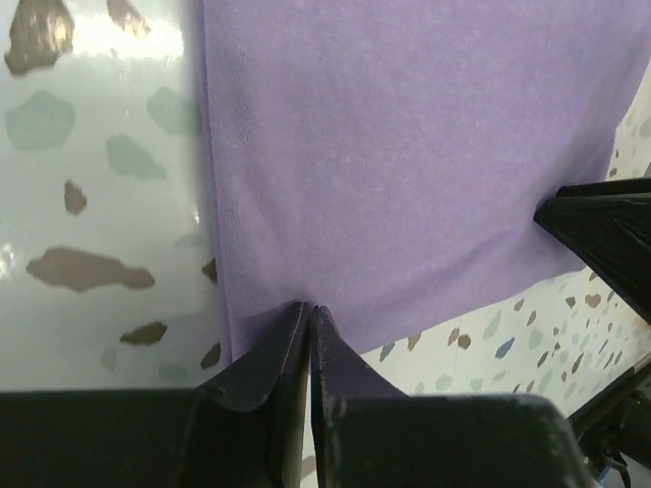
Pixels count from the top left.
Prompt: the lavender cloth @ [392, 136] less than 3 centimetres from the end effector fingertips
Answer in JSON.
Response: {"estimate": false}

